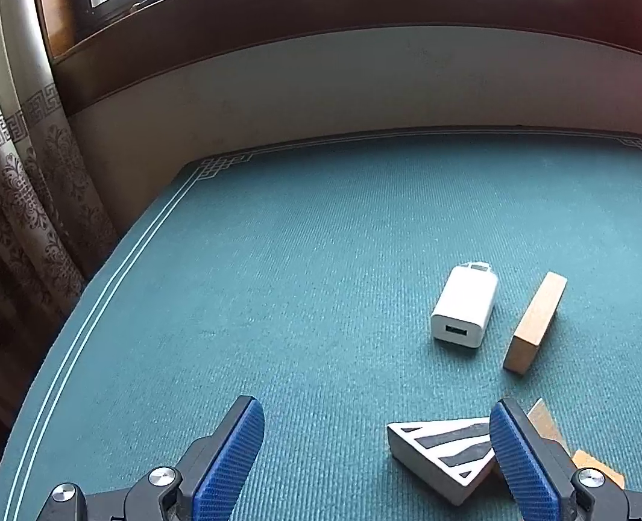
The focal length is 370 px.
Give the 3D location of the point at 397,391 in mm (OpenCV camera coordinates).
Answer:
(38, 67, 178)

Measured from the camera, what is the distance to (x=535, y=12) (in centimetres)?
35.3

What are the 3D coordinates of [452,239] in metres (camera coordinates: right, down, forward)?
(0.100, -0.018, 0.272)

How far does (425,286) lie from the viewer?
9.31 inches

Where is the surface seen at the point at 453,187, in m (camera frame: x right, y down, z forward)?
(0.125, -0.073, 0.337)

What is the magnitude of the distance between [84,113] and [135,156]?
0.13 metres

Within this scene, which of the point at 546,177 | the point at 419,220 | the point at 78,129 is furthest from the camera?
the point at 78,129

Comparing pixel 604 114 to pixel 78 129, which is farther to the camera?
pixel 78 129

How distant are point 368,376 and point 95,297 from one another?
272 millimetres

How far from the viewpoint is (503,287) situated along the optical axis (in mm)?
221

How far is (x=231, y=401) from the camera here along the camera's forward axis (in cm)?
19.3

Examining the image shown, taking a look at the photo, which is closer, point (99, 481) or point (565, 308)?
point (99, 481)

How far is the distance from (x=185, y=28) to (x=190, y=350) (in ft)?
1.46

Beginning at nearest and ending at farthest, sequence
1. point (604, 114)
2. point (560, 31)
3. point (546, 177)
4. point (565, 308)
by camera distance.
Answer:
point (565, 308), point (546, 177), point (560, 31), point (604, 114)

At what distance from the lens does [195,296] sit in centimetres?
27.6

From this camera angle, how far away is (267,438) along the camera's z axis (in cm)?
17.0

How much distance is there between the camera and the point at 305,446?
16.3 cm

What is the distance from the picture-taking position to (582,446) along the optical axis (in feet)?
0.41

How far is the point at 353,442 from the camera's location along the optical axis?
0.524ft

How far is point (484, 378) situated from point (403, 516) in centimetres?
8.4

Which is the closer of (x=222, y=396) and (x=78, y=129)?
(x=222, y=396)

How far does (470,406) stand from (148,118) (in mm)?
581

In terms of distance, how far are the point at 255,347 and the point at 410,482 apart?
0.12 metres
